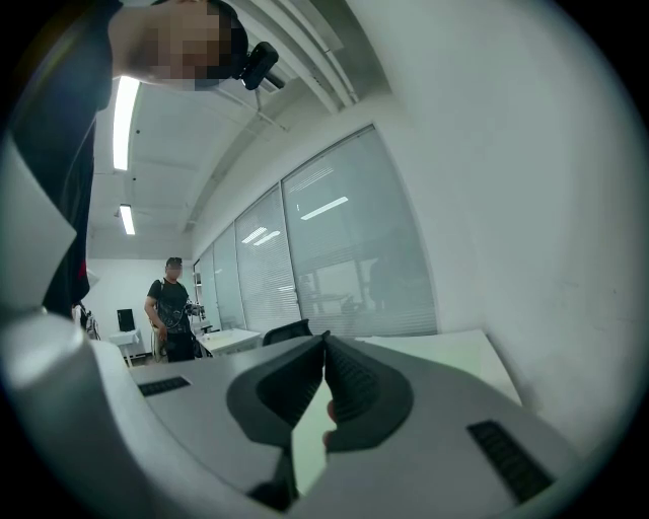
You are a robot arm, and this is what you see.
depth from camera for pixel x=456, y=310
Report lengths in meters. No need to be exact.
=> 0.7 meters
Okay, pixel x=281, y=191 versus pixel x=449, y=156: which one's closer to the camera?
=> Pixel x=449, y=156
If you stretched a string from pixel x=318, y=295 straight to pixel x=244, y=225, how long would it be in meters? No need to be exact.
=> 1.5 meters
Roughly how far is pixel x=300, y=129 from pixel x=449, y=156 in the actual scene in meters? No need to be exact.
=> 1.6 meters
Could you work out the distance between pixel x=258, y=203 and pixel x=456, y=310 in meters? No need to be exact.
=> 2.2 meters
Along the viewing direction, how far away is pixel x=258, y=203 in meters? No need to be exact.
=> 1.8 meters
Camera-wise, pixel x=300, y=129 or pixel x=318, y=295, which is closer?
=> Pixel x=318, y=295
